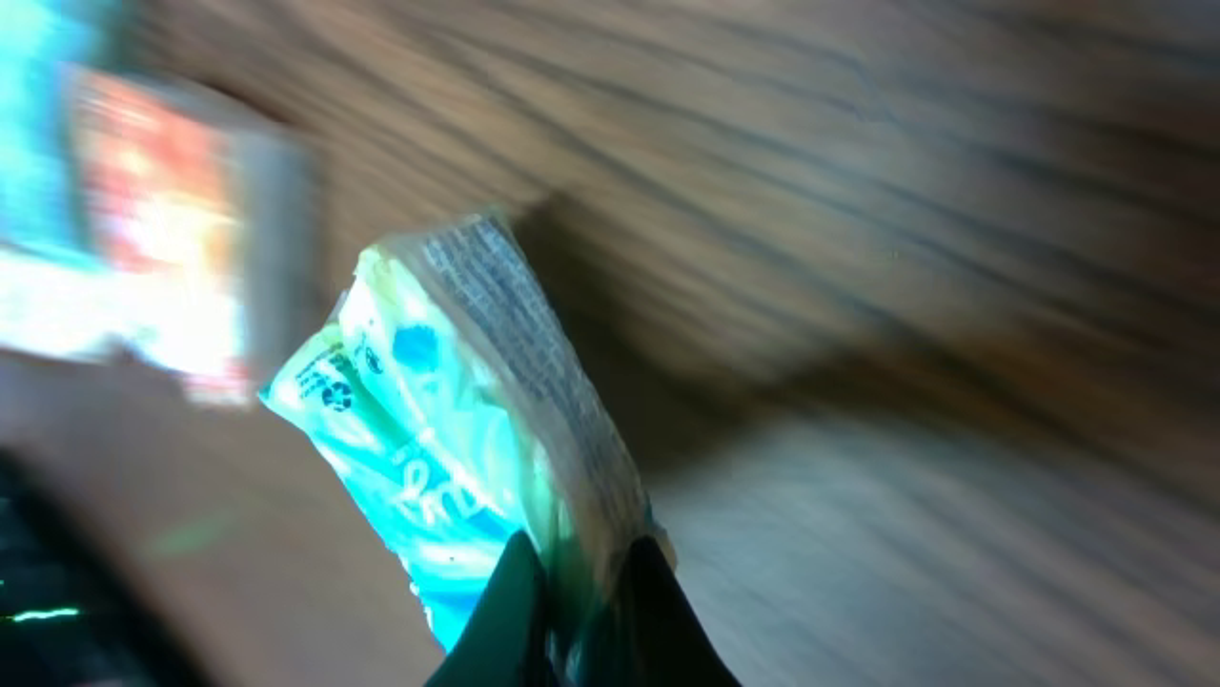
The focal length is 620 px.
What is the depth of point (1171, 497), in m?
0.082
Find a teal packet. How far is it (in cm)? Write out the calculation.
Position in the image: (439, 394)
Endpoints: (355, 273), (600, 609)
Size in pixels = sqrt((600 - 355)^2 + (609 - 273)^2) = 416 px
True size ≈ 5.4 cm
Distance from the camera = focal length * true size / size in pixels = 620 * 5.4 / 416 = 8.0 cm
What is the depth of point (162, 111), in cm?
13.9
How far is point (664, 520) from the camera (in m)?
0.130
